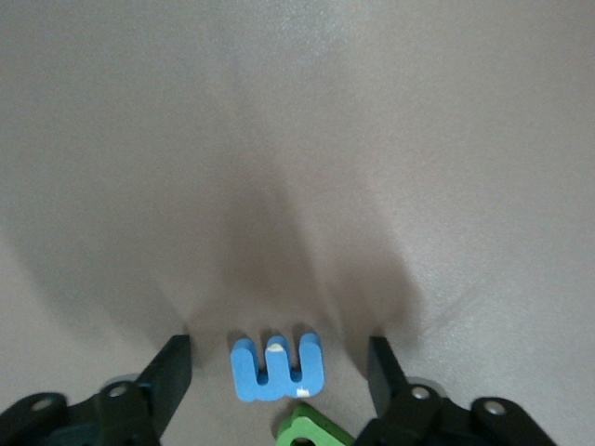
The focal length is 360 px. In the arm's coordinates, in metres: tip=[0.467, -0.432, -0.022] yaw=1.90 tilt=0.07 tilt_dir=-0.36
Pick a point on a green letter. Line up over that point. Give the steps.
Green letter: at (311, 432)
Spot straight below the gripper: (277, 363)
Offset right in the picture ≈ 0.016 m
Offset up in the picture ≈ -0.019 m
Picture right, in the arm's axes = (cos(yaw), sin(yaw)) = (cos(1.90), sin(1.90)) = (-0.323, 0.946)
Picture up, in the arm's axes = (-sin(yaw), cos(yaw)) = (-0.946, -0.323)
Move = offset right × picture right + offset up × picture up = 0.016 × (-0.323, 0.946) + (-0.019) × (-0.946, -0.323) = (0.013, 0.021) m
Target = tip + move = (0.467, -0.432) + (0.013, 0.021) = (0.480, -0.411) m
Distance to move = √(0.013² + 0.021²) = 0.025 m
Lined up to begin with (within 0.02 m)? 0.025 ≥ 0.02, so no
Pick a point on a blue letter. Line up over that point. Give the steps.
Blue letter: at (276, 369)
Spot straight below the gripper: (277, 363)
Offset right in the picture ≈ 0.002 m
Offset up in the picture ≈ 0.009 m
Picture right, in the arm's axes = (cos(yaw), sin(yaw)) = (cos(1.90), sin(1.90)) = (-0.323, 0.946)
Picture up, in the arm's axes = (-sin(yaw), cos(yaw)) = (-0.946, -0.323)
Move = offset right × picture right + offset up × picture up = 0.002 × (-0.323, 0.946) + 0.009 × (-0.946, -0.323) = (-0.009, -0.001) m
Target = tip + move = (0.467, -0.432) + (-0.009, -0.001) = (0.458, -0.433) m
Distance to move = √((-0.009)² + (-0.001)²) = 0.009 m
Lined up to begin with (within 0.02 m)? 0.009 < 0.02, so yes
